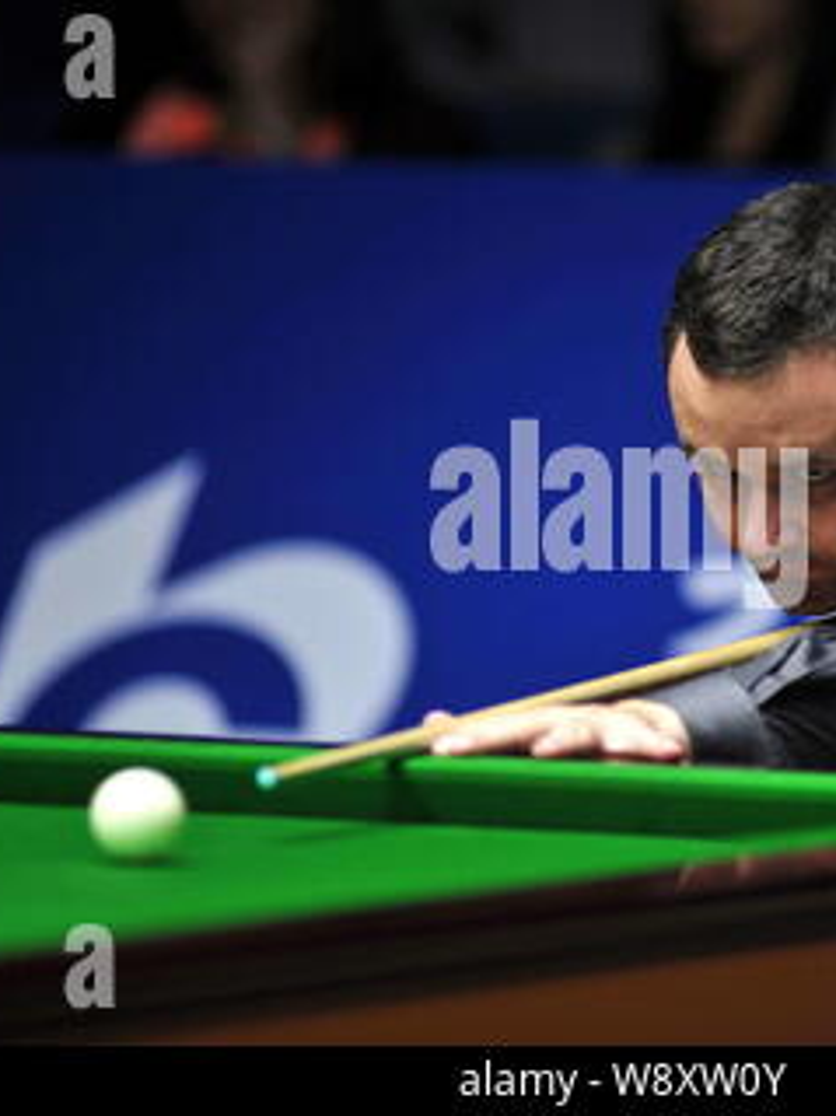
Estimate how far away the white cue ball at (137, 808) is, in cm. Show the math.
Edges: (86, 813), (187, 813)
Real size ~ 7.5 cm
Size in pixels = 187 - 86 = 101 px
Focal length ~ 5810 px
Depth = focal length * real size / size in pixels = 5810 * 7.5 / 101 = 431.4 cm
